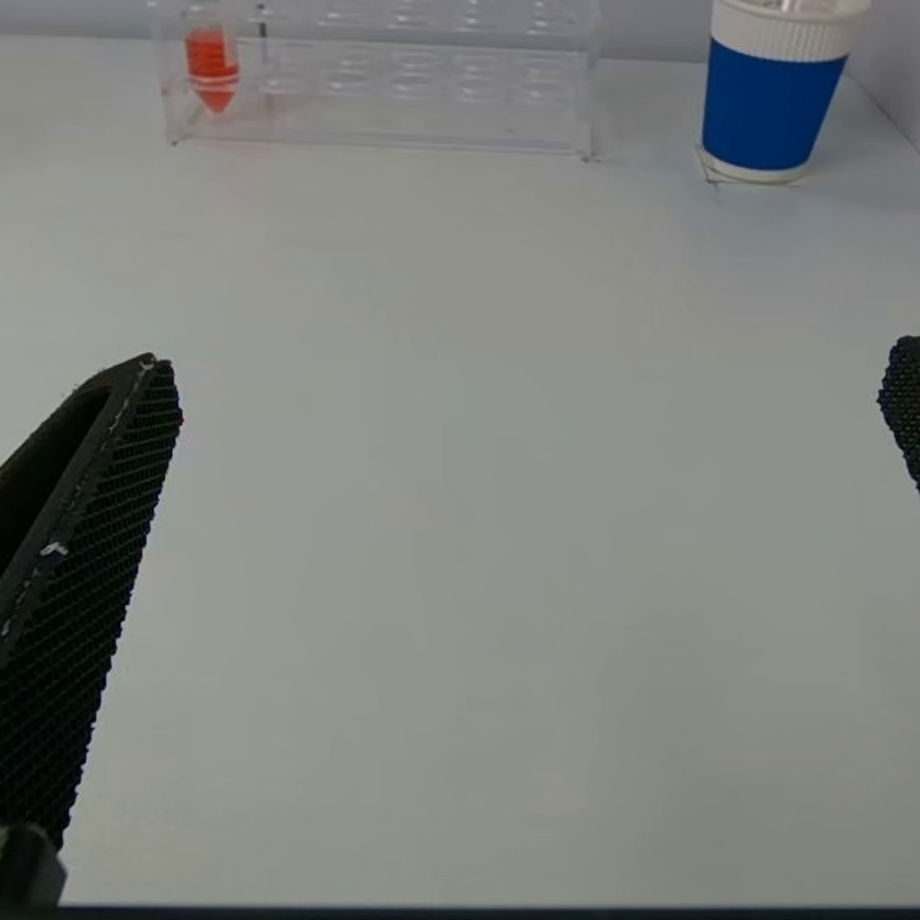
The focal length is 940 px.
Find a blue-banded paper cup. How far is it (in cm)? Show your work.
Location: (779, 48)
Edges: (776, 182), (791, 12)
Apparent span = sqrt((791 - 776)^2 + (182 - 12)^2) = 171 px
Physical span ≈ 8.9 cm
Depth = focal length * physical span / apparent span = 940 * 8.9 / 171 = 48.9 cm
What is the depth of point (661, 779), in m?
0.231
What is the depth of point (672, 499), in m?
0.310
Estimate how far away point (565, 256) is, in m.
0.433
